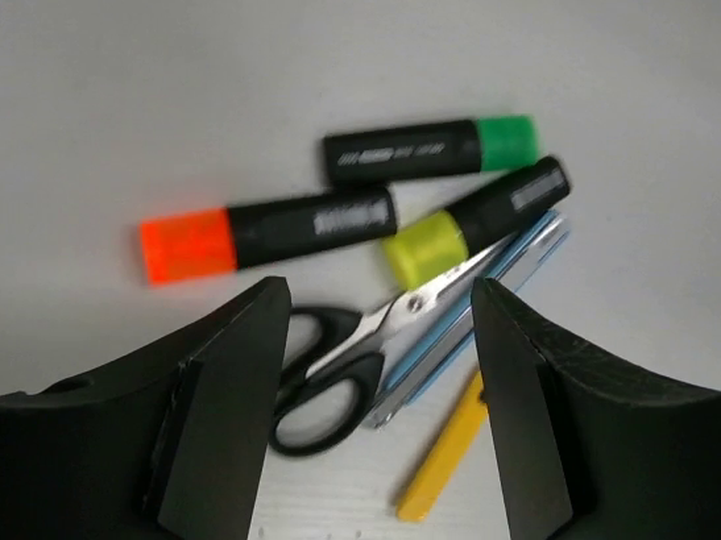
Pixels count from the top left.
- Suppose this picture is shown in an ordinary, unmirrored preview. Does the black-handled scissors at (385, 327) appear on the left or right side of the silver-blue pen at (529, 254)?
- Left
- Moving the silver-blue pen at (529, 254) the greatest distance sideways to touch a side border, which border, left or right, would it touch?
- Left
